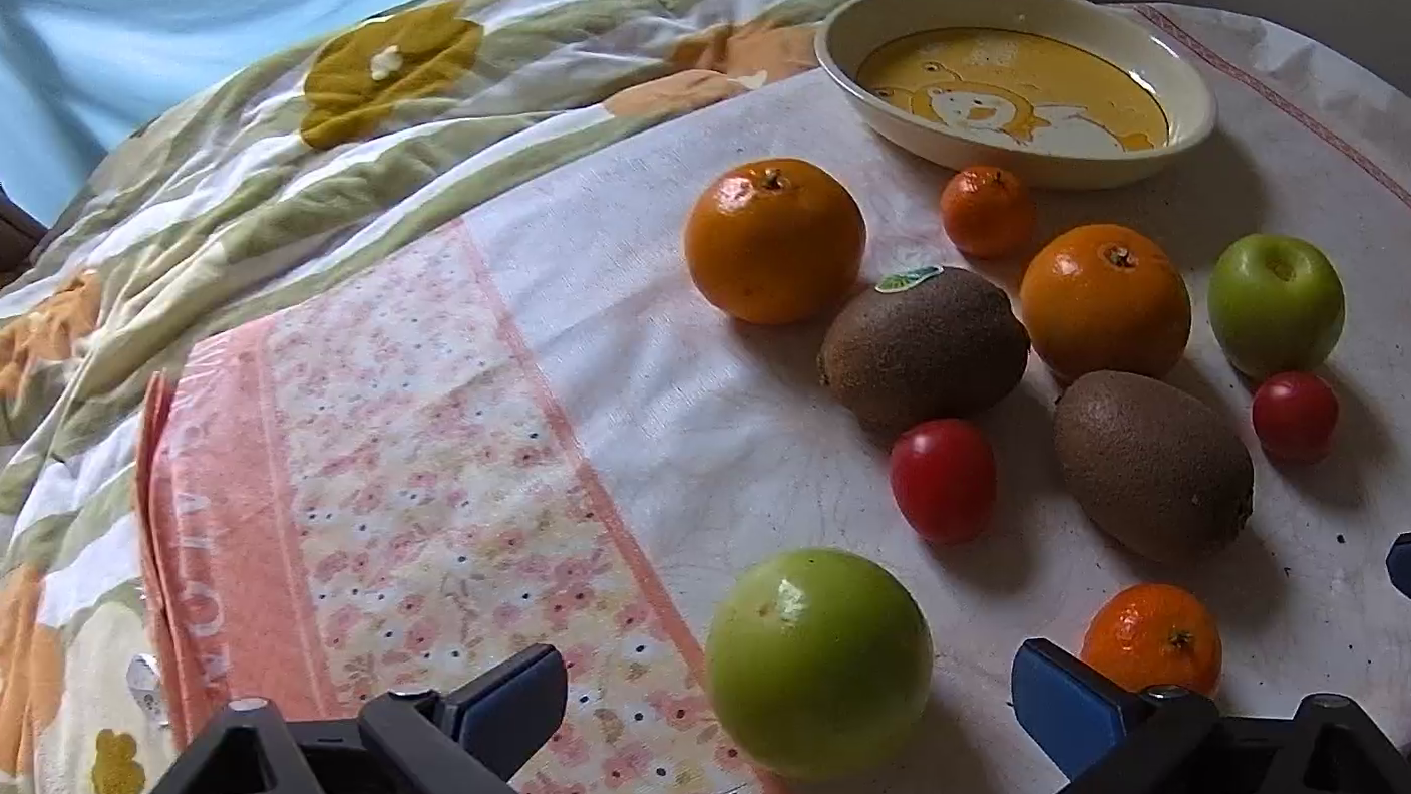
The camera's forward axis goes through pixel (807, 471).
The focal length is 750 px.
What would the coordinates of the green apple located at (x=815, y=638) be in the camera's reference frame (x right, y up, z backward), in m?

(0.005, -0.032, -0.149)

